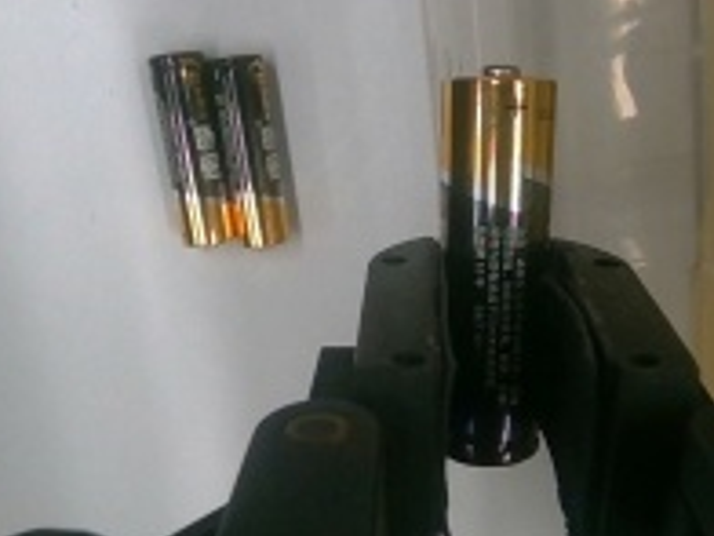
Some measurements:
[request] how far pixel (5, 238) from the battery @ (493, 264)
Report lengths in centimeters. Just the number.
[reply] 17.0
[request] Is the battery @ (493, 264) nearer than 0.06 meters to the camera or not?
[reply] nope
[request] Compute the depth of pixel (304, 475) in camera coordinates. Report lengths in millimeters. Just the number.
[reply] 61
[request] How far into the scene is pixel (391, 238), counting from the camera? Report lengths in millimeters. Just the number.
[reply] 226
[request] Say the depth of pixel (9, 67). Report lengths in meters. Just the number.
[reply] 0.210
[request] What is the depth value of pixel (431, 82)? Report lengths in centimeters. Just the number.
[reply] 21.8
